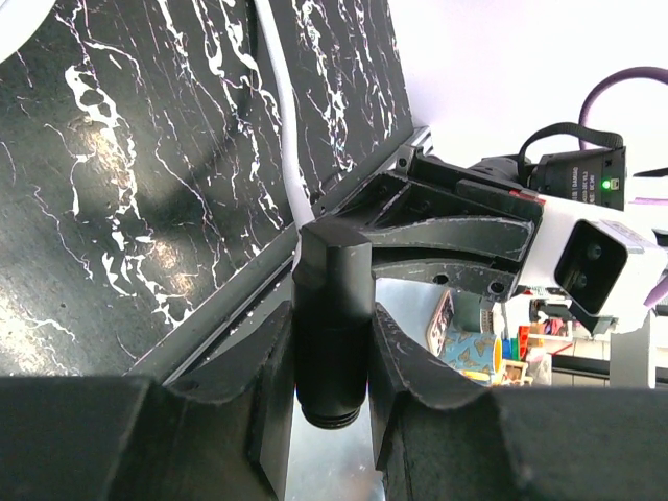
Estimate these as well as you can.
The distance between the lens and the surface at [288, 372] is 10.9 centimeters.
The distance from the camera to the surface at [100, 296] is 28.6 centimeters.
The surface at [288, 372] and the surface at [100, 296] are 23.5 centimeters apart.
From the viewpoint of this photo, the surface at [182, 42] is 34.1 centimeters away.
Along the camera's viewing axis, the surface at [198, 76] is 35.6 centimeters out.
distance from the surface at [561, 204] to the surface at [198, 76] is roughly 30.7 centimeters
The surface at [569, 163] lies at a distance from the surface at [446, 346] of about 68.1 centimeters.
